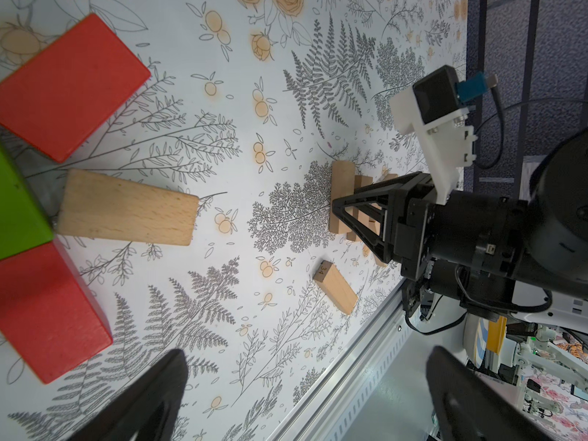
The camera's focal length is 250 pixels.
Prompt: can u tell if the red arm block at pixel (x=63, y=94) is left or right of gripper
Response: Left

Prompt: Is the plain tan wooden brick at pixel (x=109, y=207) at a distance of less than 9 cm from the tips of the gripper fingers?
Response: No

Prompt: To have my jaws aim straight at the red arm block at pixel (x=63, y=94), which way in my camera view: up or down?
Response: Up

